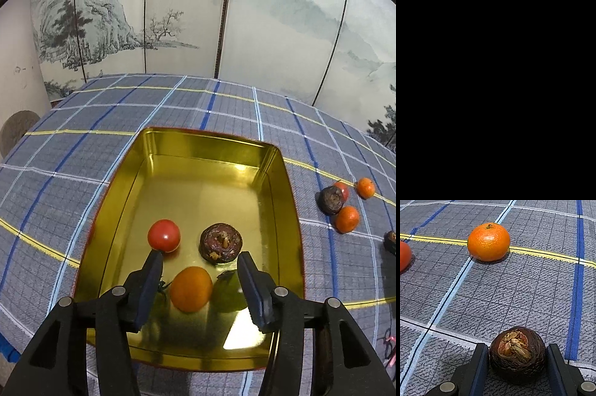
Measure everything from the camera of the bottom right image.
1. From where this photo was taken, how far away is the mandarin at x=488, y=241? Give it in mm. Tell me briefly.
From the viewpoint of this photo, the mandarin at x=488, y=241 is 167 millimeters away.
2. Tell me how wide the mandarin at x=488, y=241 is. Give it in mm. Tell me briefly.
In reality, the mandarin at x=488, y=241 is 39 millimeters wide.
